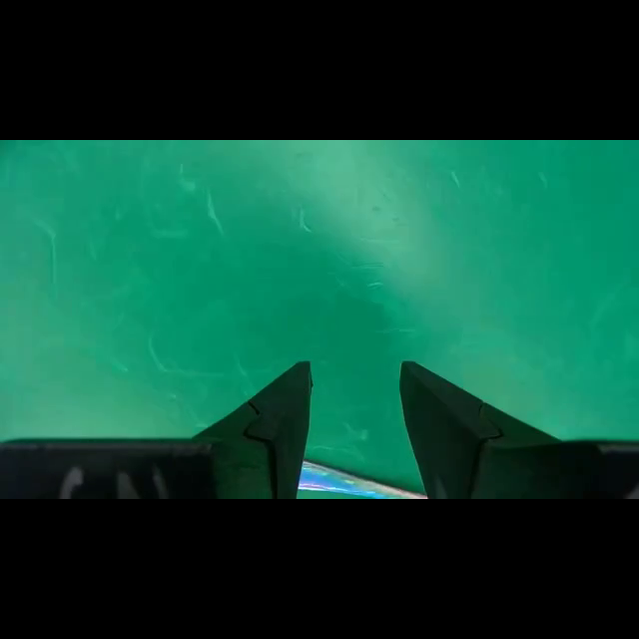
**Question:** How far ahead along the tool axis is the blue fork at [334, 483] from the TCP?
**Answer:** Around 3.2 cm forward.

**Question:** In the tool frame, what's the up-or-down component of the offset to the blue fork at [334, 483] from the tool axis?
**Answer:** 8.3 cm down in the tool frame.

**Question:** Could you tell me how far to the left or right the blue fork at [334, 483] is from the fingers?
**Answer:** About 0.4 cm to the left.

